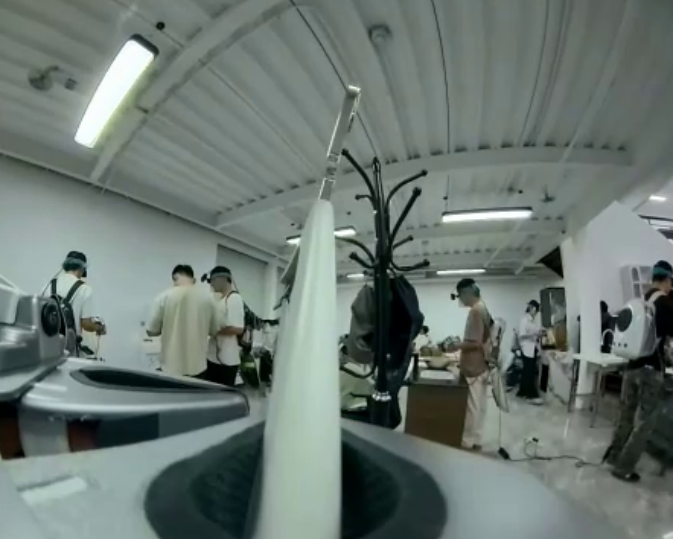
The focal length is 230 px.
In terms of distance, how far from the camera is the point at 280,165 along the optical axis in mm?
2599

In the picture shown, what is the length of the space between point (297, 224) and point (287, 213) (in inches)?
16.46

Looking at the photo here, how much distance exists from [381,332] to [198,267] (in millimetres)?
3737

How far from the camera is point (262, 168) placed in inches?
103.09

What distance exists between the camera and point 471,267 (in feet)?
15.45

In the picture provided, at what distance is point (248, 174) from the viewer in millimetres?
2700

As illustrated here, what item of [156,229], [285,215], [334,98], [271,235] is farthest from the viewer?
[271,235]

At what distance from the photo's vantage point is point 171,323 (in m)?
1.37

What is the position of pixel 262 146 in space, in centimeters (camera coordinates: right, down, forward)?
(-75.1, -133.9, 228.0)

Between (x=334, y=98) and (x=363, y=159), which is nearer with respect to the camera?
(x=334, y=98)

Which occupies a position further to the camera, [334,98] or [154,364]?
[154,364]

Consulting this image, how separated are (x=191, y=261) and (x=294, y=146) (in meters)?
2.50

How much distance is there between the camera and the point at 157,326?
1336 mm

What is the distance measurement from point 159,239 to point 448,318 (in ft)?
18.72

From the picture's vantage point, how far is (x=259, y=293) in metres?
4.58

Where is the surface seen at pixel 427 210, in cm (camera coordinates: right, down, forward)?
(146.2, -95.4, 366.7)

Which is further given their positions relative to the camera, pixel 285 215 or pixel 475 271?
pixel 475 271

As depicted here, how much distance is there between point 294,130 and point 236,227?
2462 mm

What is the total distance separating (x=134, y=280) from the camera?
2446mm

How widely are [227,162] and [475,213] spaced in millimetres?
3174

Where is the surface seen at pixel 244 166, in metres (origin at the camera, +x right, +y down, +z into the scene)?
(-1.070, -1.270, 2.555)

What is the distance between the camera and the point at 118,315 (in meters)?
2.16

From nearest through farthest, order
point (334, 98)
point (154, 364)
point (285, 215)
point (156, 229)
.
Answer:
1. point (334, 98)
2. point (154, 364)
3. point (156, 229)
4. point (285, 215)
